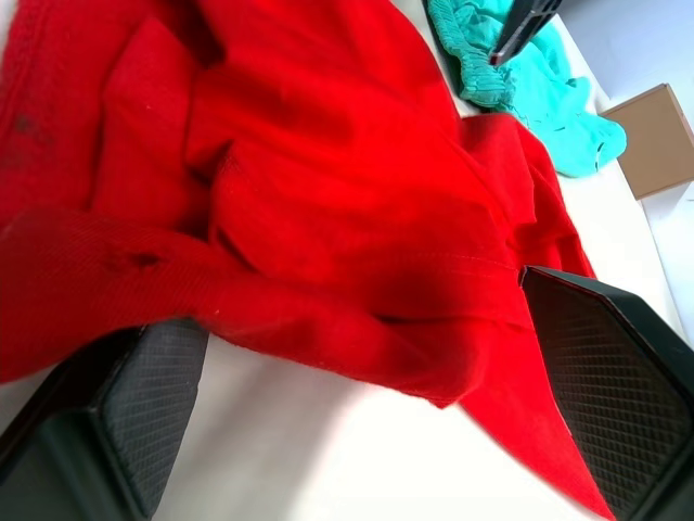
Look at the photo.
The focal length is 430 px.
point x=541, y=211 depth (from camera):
10 in
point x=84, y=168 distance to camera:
4 in
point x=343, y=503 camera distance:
4 in
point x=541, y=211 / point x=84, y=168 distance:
9 in
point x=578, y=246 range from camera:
10 in
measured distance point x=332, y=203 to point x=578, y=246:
8 in
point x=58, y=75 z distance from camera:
4 in
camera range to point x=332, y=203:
5 in
